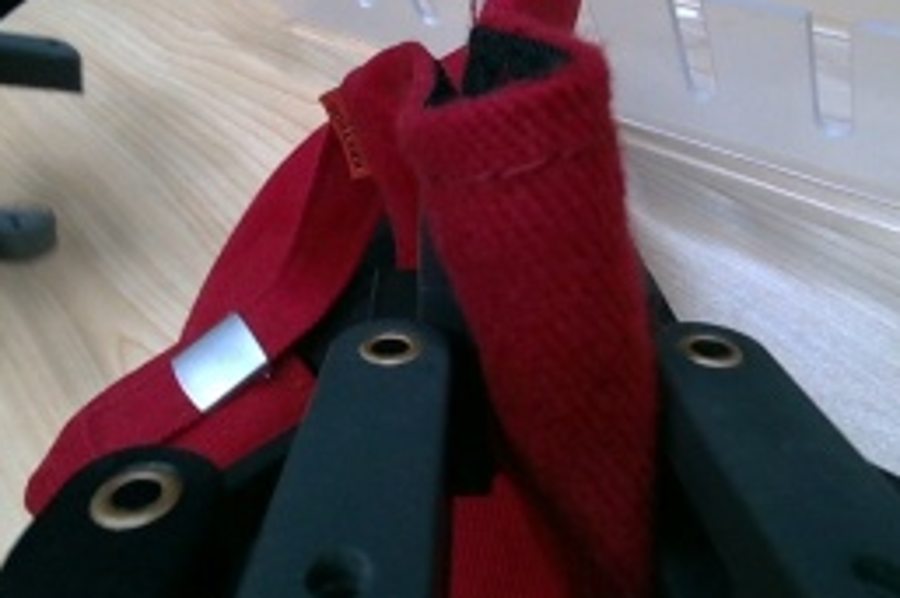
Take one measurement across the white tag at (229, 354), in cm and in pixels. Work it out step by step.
True size ≈ 2.5 cm
Endpoints: (184, 388), (254, 336)
Apparent size = √((254 − 184)² + (388 − 336)²) = 87 px
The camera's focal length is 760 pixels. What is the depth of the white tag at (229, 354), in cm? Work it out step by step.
Distance = focal length × true size ÷ apparent size = 760 × 2.5 ÷ 87 = 21.8 cm
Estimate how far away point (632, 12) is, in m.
0.225
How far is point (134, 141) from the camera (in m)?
0.366
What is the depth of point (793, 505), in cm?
5.6
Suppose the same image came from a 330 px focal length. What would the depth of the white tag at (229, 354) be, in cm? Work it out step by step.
Distance = focal length × true size ÷ apparent size = 330 × 2.5 ÷ 87 = 9.5 cm
